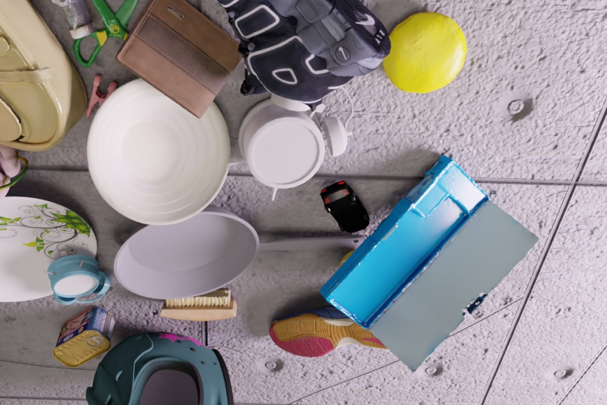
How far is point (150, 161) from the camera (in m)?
0.750
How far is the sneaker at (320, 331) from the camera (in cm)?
98.7
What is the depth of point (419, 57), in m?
0.705
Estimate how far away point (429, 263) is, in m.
0.821
